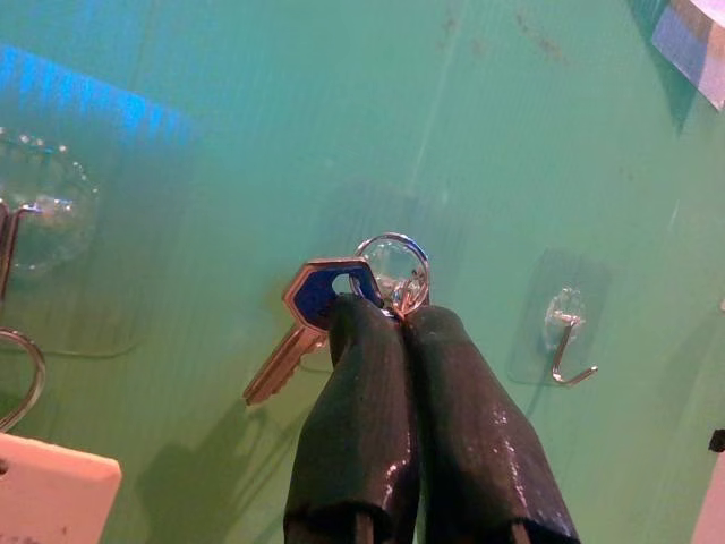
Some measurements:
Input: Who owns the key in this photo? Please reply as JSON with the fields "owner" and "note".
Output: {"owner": null, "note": "The photo can't show who owns the key."}
Input: Can you tell how far the white tag at pixel (51, 499) is from the camera (inches)? Return JSON.
Output: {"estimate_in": 3.5}
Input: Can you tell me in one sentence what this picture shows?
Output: Two dark gripper fingers are at a metal ring holding a blue-headed key, in front of a green surface with clear-backed hooks on it.
Input: Quick sanity check: point (420, 111) more than 7.1in out from the camera? Return JSON.
Output: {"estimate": false}
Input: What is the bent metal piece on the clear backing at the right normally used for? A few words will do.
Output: Hanging things up.
